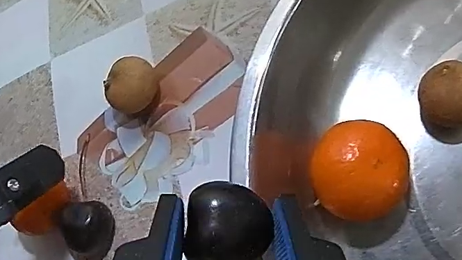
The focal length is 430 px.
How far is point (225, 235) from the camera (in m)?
0.109
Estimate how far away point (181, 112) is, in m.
0.199
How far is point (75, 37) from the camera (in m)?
0.238
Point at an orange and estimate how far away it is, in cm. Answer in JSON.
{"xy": [358, 164], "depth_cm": 13.5}
